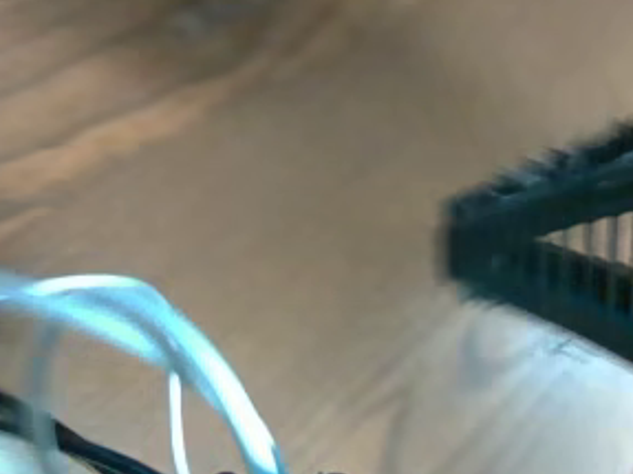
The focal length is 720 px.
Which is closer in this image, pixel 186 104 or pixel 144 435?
pixel 144 435

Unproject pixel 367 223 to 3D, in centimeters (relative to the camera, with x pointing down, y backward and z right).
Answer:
(-0.7, -39.0, 2.7)

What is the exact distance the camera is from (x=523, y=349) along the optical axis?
1.508 feet

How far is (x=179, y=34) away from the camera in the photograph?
33.5 cm

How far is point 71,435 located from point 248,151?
0.507 feet

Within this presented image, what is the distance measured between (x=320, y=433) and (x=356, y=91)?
7.33 inches

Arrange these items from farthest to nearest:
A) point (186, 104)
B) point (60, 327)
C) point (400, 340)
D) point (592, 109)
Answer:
point (592, 109), point (400, 340), point (186, 104), point (60, 327)

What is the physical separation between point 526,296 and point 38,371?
0.619ft

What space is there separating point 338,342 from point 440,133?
15.5 cm

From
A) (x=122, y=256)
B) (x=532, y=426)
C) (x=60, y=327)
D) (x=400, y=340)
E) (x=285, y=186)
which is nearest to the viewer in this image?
(x=60, y=327)

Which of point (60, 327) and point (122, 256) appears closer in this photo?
point (60, 327)

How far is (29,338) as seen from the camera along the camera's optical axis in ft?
0.873

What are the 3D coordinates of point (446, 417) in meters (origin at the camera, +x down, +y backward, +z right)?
(0.102, -0.403, 0.073)

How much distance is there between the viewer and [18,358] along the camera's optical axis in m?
0.262

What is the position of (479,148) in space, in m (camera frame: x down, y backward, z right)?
(-0.056, -0.465, 0.104)

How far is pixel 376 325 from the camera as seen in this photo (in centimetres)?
38.3

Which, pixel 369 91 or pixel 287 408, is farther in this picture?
pixel 369 91

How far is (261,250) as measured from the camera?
343 mm

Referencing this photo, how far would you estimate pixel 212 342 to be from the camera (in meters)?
0.317

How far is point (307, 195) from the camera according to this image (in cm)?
36.7

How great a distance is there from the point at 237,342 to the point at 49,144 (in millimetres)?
119

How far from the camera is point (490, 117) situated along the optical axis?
479mm

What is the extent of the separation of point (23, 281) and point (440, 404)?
0.781ft
